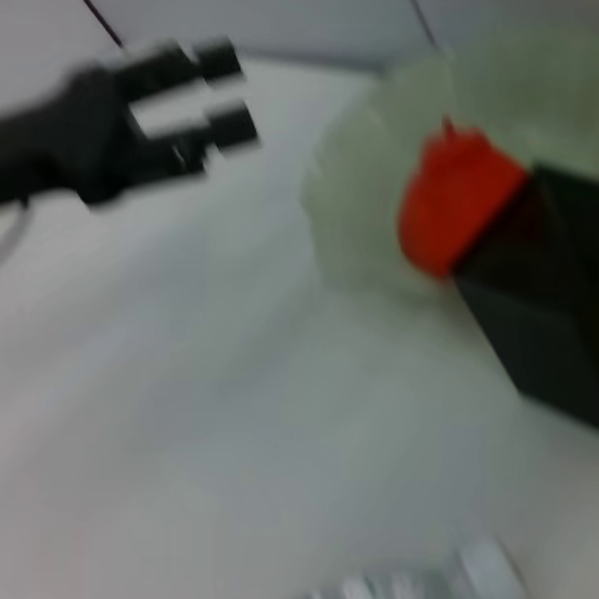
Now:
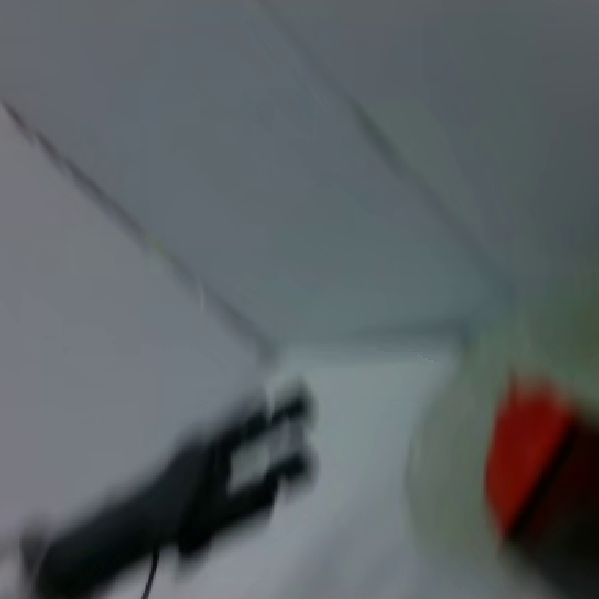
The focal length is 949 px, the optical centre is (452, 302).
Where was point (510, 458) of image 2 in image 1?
[446, 193]
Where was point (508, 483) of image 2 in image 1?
[443, 218]
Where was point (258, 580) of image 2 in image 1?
[115, 271]
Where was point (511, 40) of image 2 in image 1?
out of view
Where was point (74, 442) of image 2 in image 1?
out of view
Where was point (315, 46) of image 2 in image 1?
out of view
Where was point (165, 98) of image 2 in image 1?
out of view
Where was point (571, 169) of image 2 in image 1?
out of view
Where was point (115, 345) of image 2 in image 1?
out of view
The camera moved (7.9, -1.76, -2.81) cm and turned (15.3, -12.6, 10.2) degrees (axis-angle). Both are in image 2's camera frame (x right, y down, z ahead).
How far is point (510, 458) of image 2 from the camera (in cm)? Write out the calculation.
In image 1: (446, 193)
Lens distortion: small
With the camera's turn undone = (446, 193) rotated by (-15.3, 12.6, -10.2) degrees = (662, 432)
Shift in x = 662 - 510 = 152 px
Pixels from centre = 662 - 452 = 210 px
Depth = (focal length × move right - pixels from centre × move ahead) / shift = (949 × 7.9 - 210 × (-2.81)) / 152 = (7497.1 - (-590.1)) / 152 = 8087.2 / 152 = 53.2 cm
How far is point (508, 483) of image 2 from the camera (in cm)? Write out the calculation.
In image 1: (443, 218)
Lens distortion: small
With the camera's turn undone = (443, 218) rotated by (-15.3, 12.6, -10.2) degrees = (664, 458)
Shift in x = 664 - 508 = 156 px
Pixels from centre = 664 - 452 = 212 px
Depth = (focal length × move right - pixels from centre × move ahead) / shift = (949 × 7.9 - 212 × (-2.81)) / 156 = (7497.1 - (-595.72)) / 156 = 8092.82 / 156 = 51.9 cm
